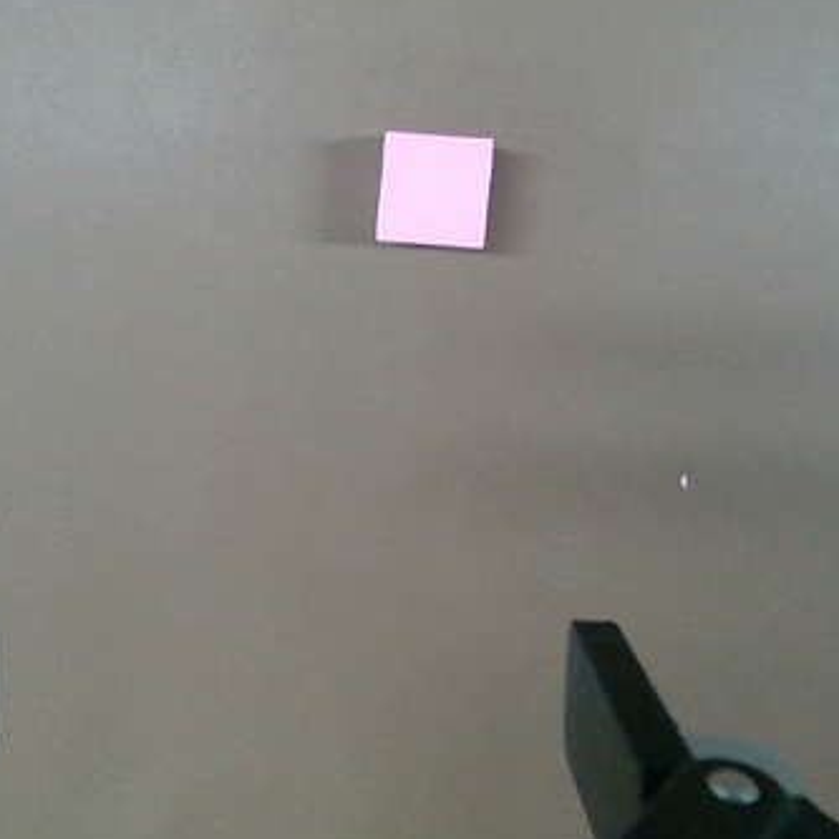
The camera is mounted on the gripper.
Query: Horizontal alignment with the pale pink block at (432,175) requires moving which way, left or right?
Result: right
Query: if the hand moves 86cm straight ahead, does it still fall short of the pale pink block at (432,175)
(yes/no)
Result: no
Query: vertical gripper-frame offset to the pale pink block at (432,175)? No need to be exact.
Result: 10cm up
